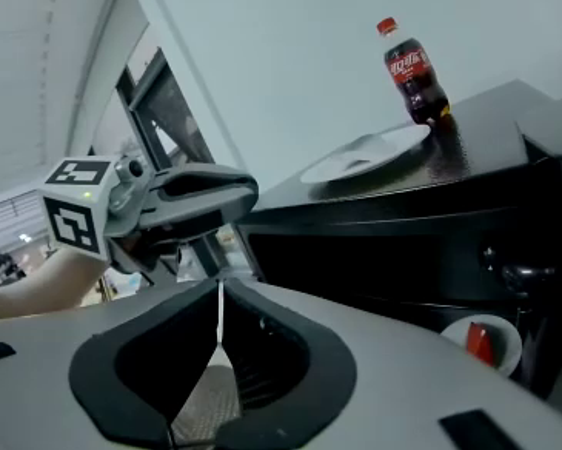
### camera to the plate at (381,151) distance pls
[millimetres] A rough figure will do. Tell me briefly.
Looks like 234 mm.

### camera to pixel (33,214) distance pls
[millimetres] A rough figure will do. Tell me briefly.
Looks like 2856 mm.

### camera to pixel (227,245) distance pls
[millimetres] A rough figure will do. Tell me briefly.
Looks like 1677 mm.

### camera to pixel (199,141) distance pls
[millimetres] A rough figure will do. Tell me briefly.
Looks like 1218 mm.

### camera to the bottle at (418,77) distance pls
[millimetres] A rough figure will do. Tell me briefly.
Looks like 270 mm.

